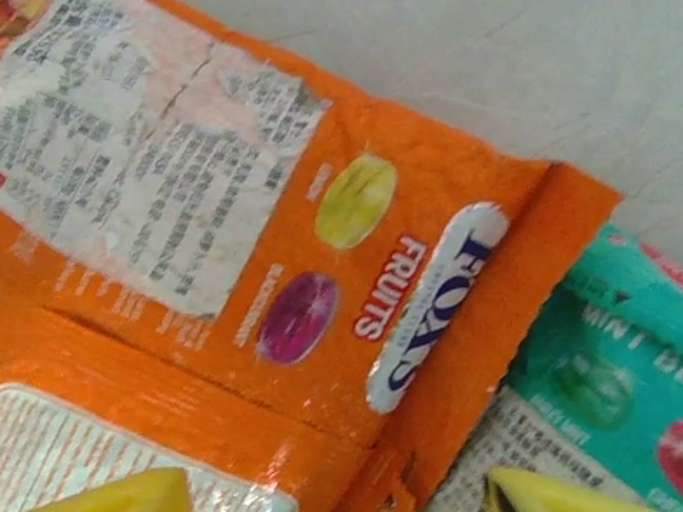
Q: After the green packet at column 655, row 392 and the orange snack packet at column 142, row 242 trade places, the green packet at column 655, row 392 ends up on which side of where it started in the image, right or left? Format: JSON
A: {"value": "left"}
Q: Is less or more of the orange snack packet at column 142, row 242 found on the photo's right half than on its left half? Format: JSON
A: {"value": "less"}
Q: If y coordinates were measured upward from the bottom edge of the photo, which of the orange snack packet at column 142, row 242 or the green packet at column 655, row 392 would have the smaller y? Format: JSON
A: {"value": "the green packet"}
